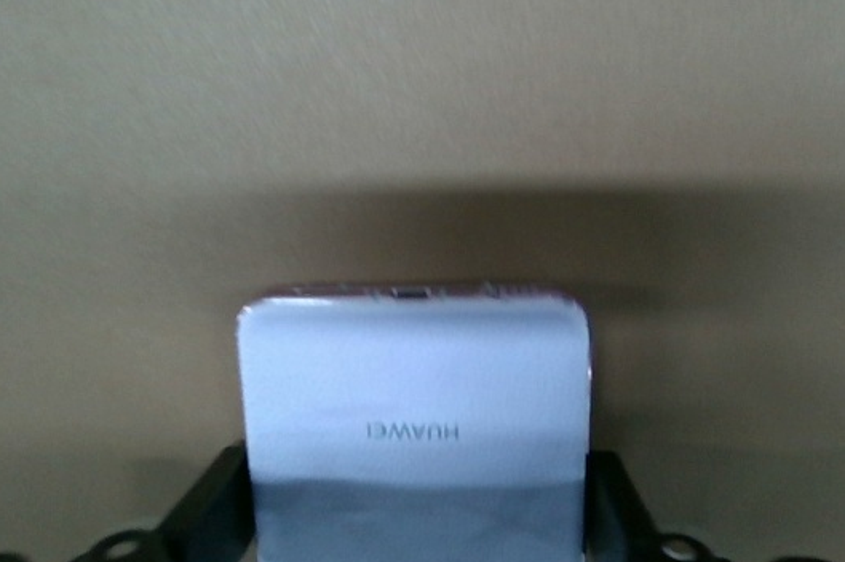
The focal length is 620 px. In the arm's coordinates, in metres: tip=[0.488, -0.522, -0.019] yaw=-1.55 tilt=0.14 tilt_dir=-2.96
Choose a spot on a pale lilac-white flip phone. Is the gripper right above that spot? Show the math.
Pale lilac-white flip phone: pixel (416, 444)
Spot straight below the gripper: (421, 469)
Gap right in the picture ~ 0.001 m
Gap up in the picture ~ 0.023 m
Picture right, in the arm's axes = (cos(yaw), sin(yaw)) = (cos(-1.55), sin(-1.55)) = (0.021, -1.000)
Picture up, in the arm's axes = (-sin(yaw), cos(yaw)) = (1.000, 0.021)
Move = gap right * picture right + gap up * picture up = 0.001 * (0.021, -1.000) + 0.023 * (1.000, 0.021) = (0.023, -0.001) m
Goal = tip + move = (0.488, -0.522) + (0.023, -0.001) = (0.511, -0.523) m
Length of the move = sqrt(0.023**2 + (-0.001)**2) = 0.023 m
Lined up (within 0.02 m)? 0.023 >= 0.02, so no
